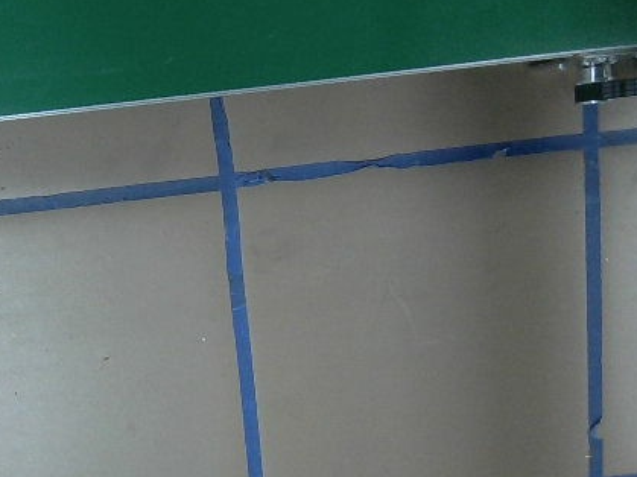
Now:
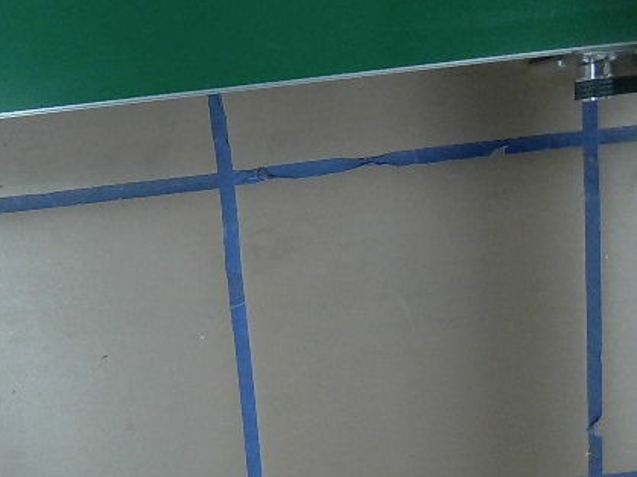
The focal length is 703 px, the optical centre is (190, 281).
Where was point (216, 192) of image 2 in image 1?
[218, 194]
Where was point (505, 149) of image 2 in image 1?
[506, 152]
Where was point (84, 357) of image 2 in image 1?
[85, 359]
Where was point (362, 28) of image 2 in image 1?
[364, 31]
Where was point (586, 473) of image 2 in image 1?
[586, 475]
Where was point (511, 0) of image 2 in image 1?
[512, 4]
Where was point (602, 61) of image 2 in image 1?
[603, 64]
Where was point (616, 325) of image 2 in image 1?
[617, 328]
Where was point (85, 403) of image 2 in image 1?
[87, 404]
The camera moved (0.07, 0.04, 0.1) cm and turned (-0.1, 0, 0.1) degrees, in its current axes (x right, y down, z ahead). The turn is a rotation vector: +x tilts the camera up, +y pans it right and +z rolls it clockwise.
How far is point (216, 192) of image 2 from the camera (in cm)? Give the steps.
Same point in image 1: (218, 194)
Lens distortion: small
Without the rotation = (218, 194) rotated by (0.1, 0, -0.1) degrees = (218, 193)
Parallax in x = 218 − 216 = 2 px, too small to triangulate
Depth ≈ 46.3 cm
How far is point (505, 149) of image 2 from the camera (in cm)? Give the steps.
Same point in image 1: (506, 152)
Lens distortion: small
Without the rotation = (506, 152) rotated by (0.1, 0, -0.1) degrees = (506, 150)
Parallax in x = 506 − 505 = 1 px, too small to triangulate
Depth ≈ 45.9 cm
